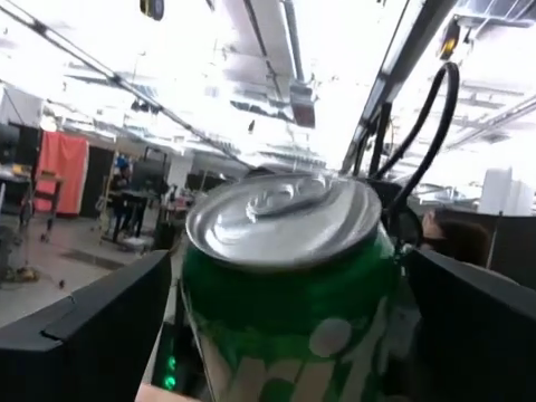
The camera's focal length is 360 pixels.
Q: What is the Euclidean distance from the gripper fingertips to the green aluminium soda can? A rough figure will do.
A: 2 centimetres
